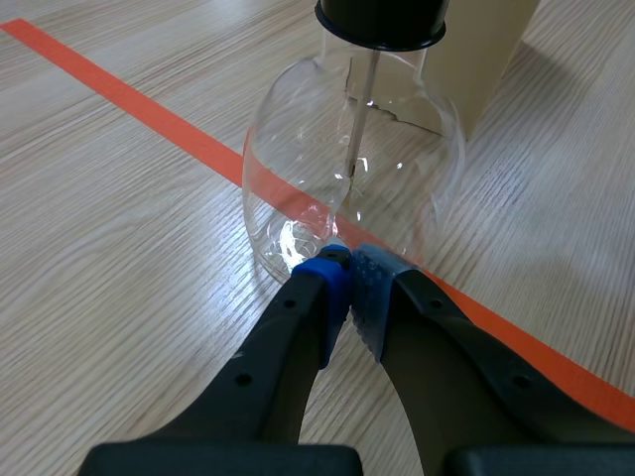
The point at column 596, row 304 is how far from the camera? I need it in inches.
7.8
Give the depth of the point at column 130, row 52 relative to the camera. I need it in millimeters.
304
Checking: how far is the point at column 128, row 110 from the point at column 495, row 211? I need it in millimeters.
248
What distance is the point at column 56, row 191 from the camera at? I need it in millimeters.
219
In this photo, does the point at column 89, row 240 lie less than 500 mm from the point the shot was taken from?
yes
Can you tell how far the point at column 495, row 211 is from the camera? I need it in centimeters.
23.2
